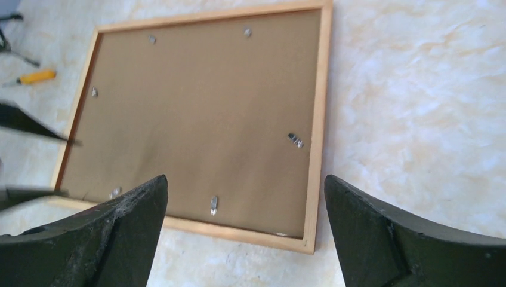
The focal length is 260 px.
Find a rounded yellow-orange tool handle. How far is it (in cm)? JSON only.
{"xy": [43, 75], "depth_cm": 51.3}
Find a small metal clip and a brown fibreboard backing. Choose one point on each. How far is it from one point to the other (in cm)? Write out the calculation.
Small metal clip: at (215, 198), depth ~ 34.4 cm
Brown fibreboard backing: at (201, 104), depth ~ 38.7 cm
Gap in the image plane ~ 13.5 cm
Depth gap = 38.7 - 34.4 = 4.3 cm
Total distance = sqrt(gap in the image plane**2 + depth gap**2) = sqrt(13.5**2 + 4.3**2) = 14.2 cm
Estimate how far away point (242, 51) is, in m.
0.388
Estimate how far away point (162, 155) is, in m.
0.387
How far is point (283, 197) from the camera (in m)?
0.322
